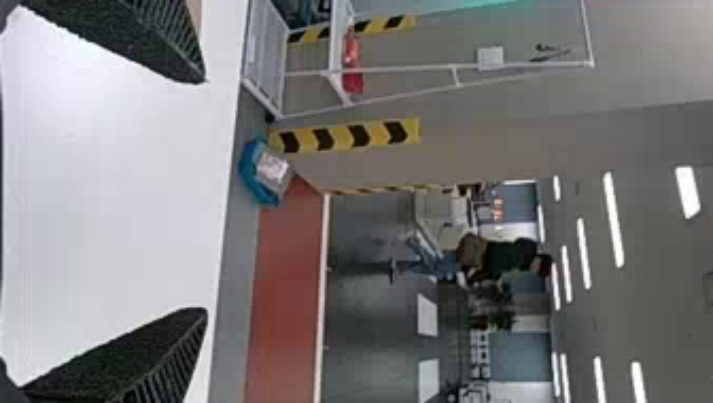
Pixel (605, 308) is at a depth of 6.8 meters.
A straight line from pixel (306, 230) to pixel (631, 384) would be 5.2 meters long.
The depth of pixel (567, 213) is 9.5 meters.
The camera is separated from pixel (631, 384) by 5.7 meters.
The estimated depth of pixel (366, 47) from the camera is 2.4 meters.
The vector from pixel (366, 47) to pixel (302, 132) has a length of 0.6 meters.
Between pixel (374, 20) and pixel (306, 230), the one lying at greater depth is pixel (306, 230).
